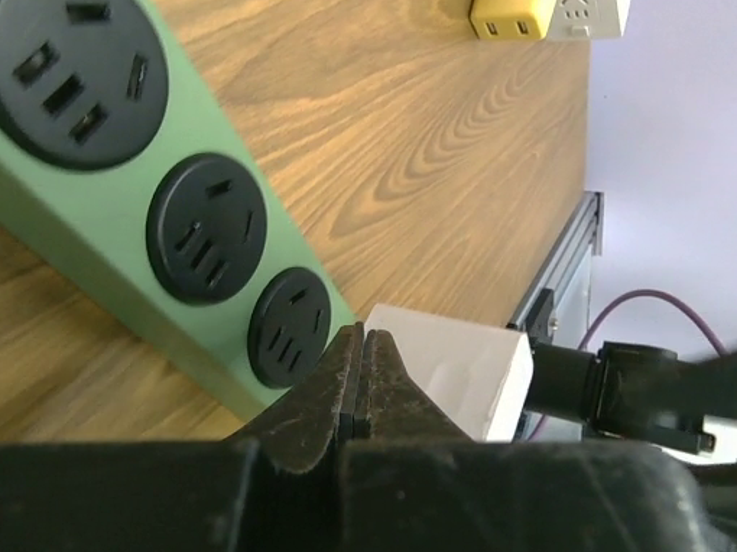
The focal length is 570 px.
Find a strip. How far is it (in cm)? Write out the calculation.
Location: (97, 230)
Endpoints: (2, 223), (209, 91)
Apparent size = sqrt((209 - 2)^2 + (223 - 91)^2) = 246 px
Real size: about 5.1 cm
Distance = focal length * real size / apparent size = 570 * 5.1 / 246 = 11.8 cm
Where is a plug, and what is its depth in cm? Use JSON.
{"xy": [455, 370], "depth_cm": 17.6}
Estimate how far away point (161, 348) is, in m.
0.157
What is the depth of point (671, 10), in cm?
57.5
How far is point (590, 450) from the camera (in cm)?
3.4
